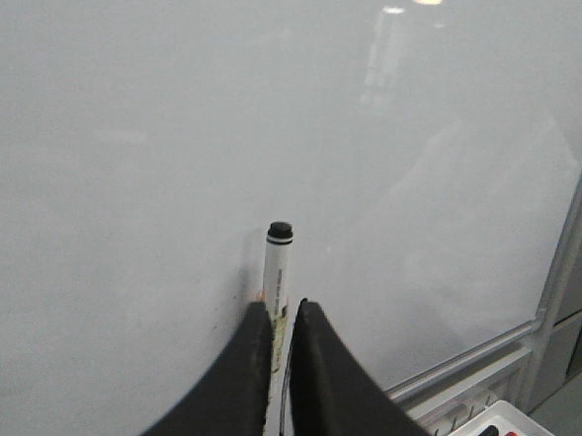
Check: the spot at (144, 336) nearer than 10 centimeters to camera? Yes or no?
No.
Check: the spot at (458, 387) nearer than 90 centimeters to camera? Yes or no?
Yes.
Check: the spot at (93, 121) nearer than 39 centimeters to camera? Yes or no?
Yes.
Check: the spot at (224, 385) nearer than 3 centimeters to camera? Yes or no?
No.
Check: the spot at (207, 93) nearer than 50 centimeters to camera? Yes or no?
Yes.
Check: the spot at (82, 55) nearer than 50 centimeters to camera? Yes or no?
Yes.
